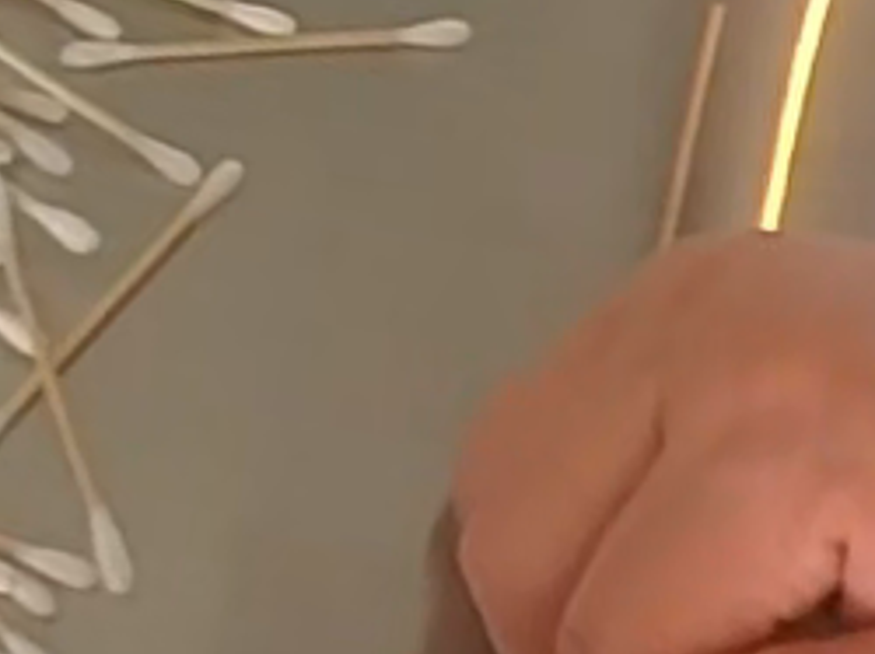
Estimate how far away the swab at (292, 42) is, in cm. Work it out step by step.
Edge pixels: (67, 62), (471, 34)
Actual size ≈ 7.2 cm
Size in pixels = √((471 − 67)² + (62 − 34)²) = 405 px
Focal length ≈ 1980 px
Depth = focal length × actual size / size in pixels = 1980 × 7.2 / 405 = 35.2 cm
